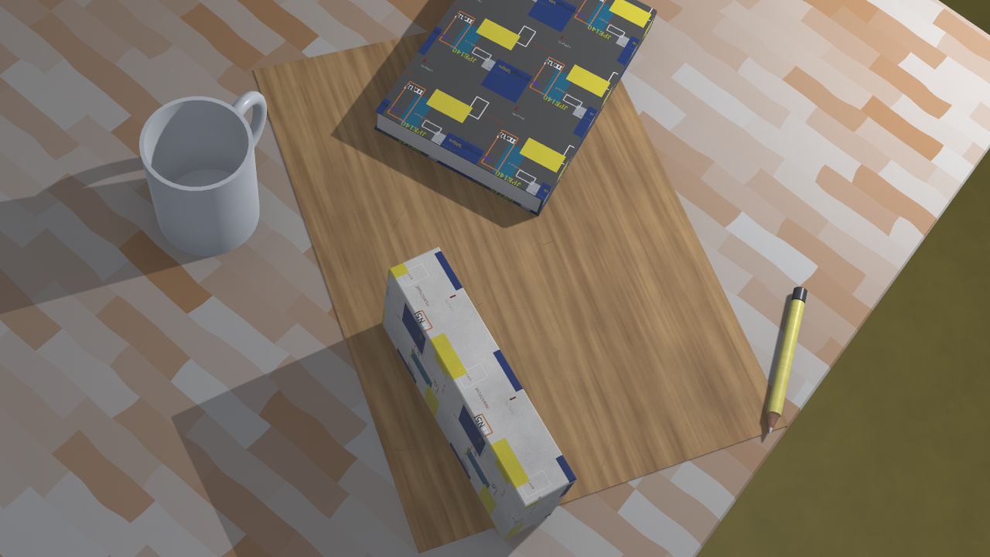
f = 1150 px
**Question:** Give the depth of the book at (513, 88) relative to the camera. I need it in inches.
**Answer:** 35.1 inches

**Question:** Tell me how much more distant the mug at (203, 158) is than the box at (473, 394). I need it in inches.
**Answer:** 5.0 inches

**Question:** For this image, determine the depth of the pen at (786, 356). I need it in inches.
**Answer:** 33.1 inches

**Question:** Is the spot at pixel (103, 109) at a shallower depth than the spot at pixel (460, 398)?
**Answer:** no

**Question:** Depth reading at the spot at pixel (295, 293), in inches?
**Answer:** 32.3 inches

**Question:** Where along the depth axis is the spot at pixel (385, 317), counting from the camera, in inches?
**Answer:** 31.5 inches

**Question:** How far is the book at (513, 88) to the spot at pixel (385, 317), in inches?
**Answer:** 8.5 inches

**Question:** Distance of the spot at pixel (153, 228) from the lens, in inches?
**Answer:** 32.5 inches

